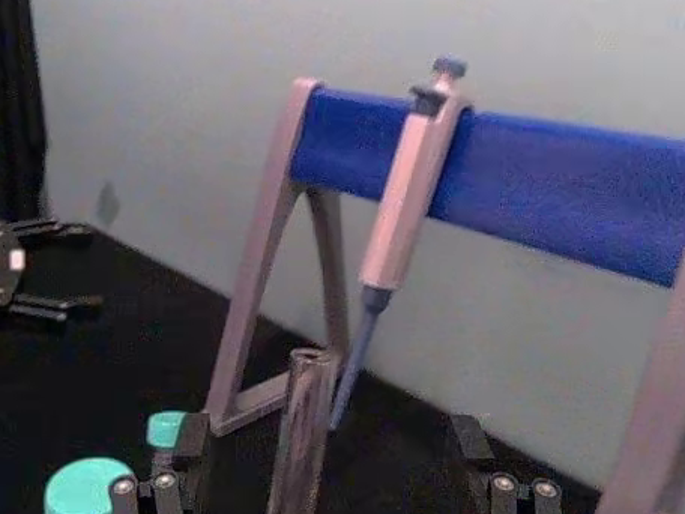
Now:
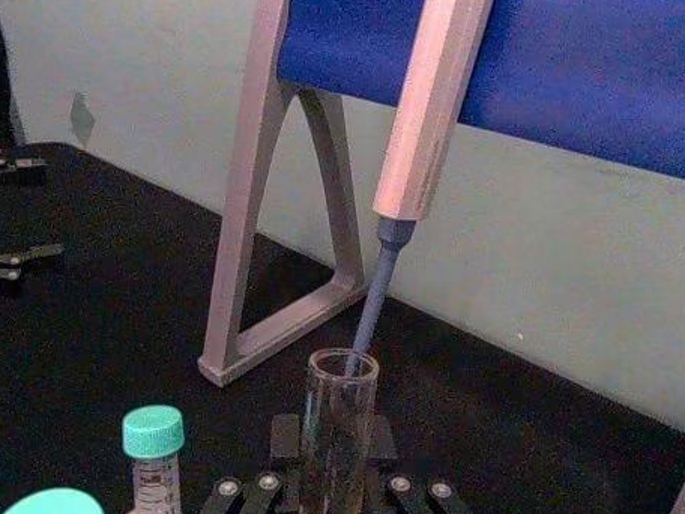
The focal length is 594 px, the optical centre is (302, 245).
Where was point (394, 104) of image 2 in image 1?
[379, 199]
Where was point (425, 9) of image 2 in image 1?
[404, 133]
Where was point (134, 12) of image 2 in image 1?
[168, 118]
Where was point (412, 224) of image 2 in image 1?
[389, 293]
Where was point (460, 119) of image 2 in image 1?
[429, 213]
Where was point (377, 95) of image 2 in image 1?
[368, 194]
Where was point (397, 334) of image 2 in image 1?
[377, 405]
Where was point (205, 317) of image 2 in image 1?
[208, 381]
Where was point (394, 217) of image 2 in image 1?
[375, 285]
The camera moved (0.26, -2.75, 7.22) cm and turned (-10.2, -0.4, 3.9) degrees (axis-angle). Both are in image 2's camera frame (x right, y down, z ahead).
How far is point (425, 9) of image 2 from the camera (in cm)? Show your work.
Match in image 1: (404, 133)
Lens distortion: small
Corrected for the turn = (404, 133) rotated by (10.2, 0.4, -3.9) degrees = (402, 11)
Parallax in x = 402 - 425 = -23 px
Pixels from centre = 402 - 302 = 100 px
Depth = (focal length * move right - pixels from centre * move ahead) / parallax = (594 * 0.26 - 100 * 7.22) / (-23) = (154.44 - 722) / (-23) = -567.56 / (-23) = 24.7 cm
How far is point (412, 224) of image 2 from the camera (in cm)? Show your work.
Match in image 1: (389, 293)
Lens distortion: small
Corrected for the turn = (389, 293) rotated by (10.2, 0.4, -3.9) degrees = (393, 181)
Parallax in y = 181 - 224 = -43 px
Pixels from centre = 181 - 245 = -64 px
Depth = (focal length * move down - pixels from centre * move ahead) / parallax = (594 * (-2.75) - (-64) * 7.22) / (-43) = (-1633.5 - (-462.08)) / (-43) = -1171.42 / (-43) = 27.2 cm
